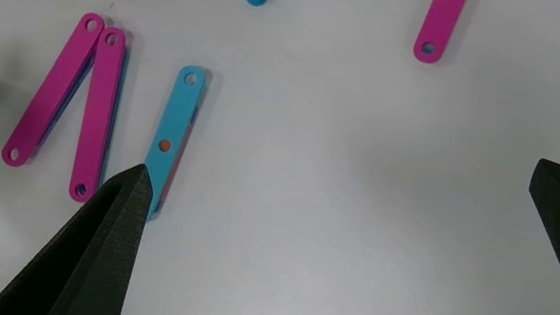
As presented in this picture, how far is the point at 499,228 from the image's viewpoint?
0.32 meters

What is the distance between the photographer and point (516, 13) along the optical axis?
13.22 inches

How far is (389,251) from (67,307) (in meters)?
0.27

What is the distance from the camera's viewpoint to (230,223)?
13.77 inches

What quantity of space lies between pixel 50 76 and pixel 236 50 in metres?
0.14

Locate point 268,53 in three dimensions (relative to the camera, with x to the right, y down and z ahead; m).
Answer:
(-0.008, -0.074, 0.364)

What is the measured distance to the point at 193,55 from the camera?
0.37 meters

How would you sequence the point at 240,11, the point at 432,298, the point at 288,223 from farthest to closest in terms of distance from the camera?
the point at 240,11 > the point at 288,223 > the point at 432,298

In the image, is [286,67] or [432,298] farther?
[286,67]

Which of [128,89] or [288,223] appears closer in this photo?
[288,223]

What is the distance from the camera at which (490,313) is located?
308 millimetres

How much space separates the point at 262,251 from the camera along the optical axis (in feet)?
1.12

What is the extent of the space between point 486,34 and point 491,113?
0.05 m

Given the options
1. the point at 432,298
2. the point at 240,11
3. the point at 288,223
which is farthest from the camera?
the point at 240,11

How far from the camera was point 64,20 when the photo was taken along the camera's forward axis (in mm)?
399

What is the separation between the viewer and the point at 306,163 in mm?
346

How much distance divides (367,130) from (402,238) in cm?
7.7

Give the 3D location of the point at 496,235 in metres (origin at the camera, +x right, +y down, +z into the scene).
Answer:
(0.141, 0.051, 0.315)

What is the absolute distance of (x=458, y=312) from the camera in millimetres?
312

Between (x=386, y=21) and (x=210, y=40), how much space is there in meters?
0.13

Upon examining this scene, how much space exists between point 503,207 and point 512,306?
0.06 meters

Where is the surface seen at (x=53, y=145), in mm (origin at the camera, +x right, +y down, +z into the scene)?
(-171, -8, 387)

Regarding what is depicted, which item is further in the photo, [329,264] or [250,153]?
[250,153]
